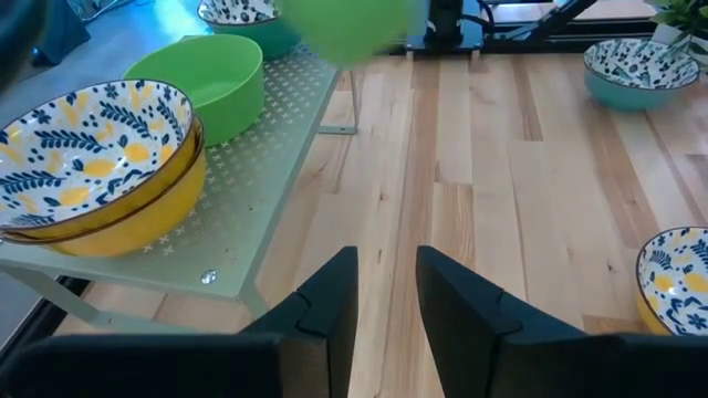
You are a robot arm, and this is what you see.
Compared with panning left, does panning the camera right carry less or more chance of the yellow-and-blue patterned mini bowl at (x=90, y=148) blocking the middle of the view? less
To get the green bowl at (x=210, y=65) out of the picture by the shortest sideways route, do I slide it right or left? left
